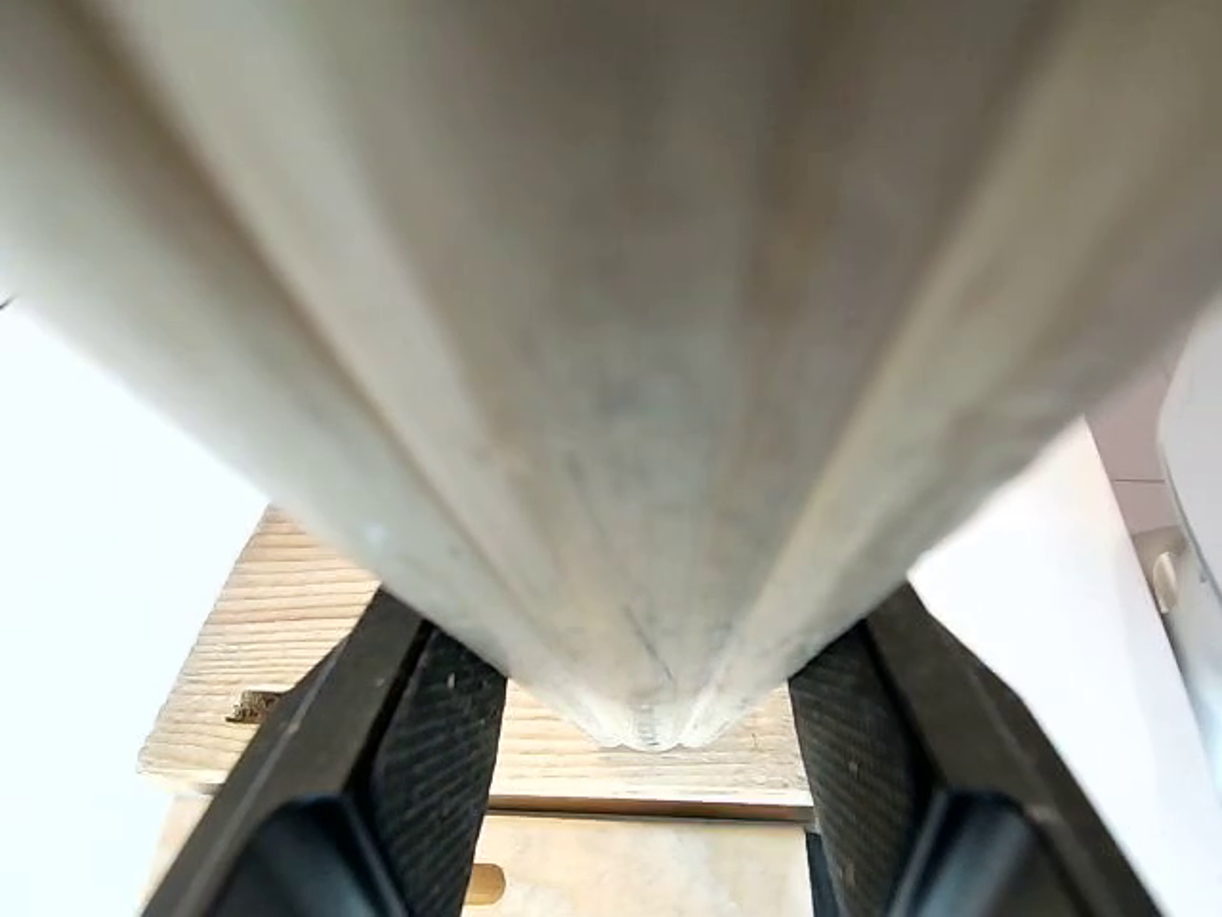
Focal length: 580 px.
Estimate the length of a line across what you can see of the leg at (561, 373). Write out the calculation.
Physical span ≈ 8.4 cm
Edges: (115, 373), (1135, 373)
Apparent span = 1135 − 115 = 1020 px
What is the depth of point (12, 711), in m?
0.26
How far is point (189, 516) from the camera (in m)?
0.32
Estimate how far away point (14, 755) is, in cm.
24.5
